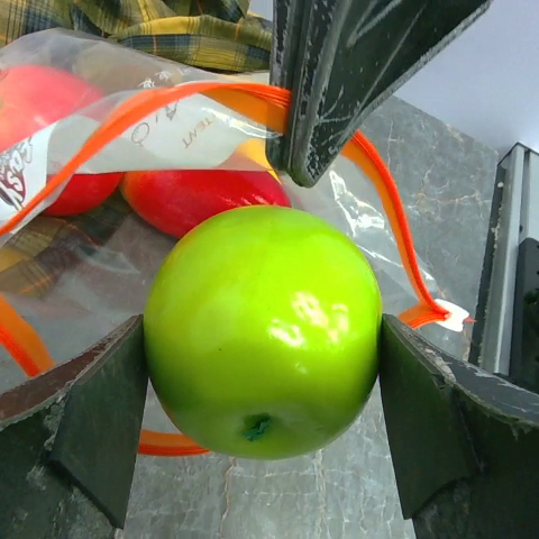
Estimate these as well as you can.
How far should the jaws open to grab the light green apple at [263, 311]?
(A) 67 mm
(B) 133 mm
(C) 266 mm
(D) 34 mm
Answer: (A)
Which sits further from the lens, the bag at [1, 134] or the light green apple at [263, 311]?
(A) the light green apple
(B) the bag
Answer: (B)
